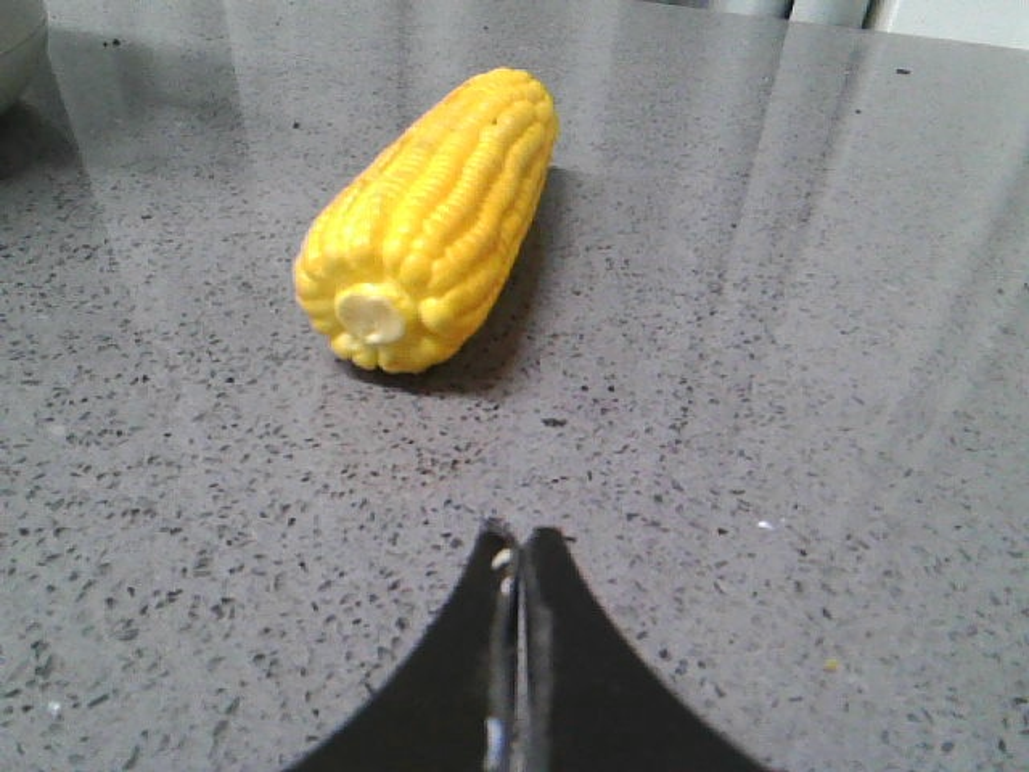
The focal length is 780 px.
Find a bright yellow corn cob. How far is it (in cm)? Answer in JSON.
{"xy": [431, 217], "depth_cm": 19.9}
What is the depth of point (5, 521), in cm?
16.7
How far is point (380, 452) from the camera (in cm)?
19.2
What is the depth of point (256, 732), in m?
0.136
